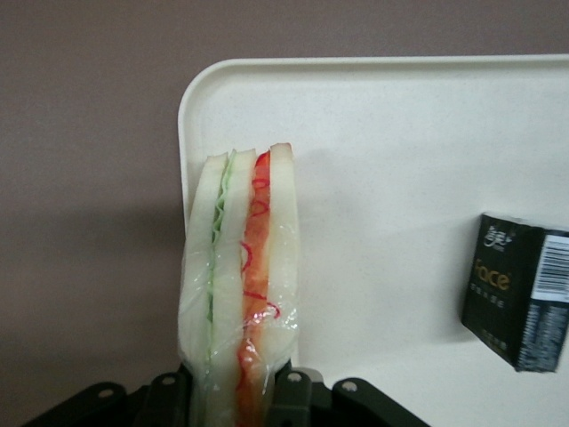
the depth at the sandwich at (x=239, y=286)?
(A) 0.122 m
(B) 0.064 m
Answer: (A)
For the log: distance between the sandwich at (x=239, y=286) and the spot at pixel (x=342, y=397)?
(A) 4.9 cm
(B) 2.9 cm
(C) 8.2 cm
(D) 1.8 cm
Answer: (A)
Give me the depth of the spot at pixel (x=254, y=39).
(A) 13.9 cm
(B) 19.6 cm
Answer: (B)
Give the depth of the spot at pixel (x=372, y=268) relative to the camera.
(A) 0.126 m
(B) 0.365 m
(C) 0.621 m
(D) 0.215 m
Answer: (D)
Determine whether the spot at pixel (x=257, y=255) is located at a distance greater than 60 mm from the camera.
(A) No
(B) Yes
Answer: (B)
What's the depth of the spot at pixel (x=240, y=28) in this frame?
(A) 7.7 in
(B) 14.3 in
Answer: (A)
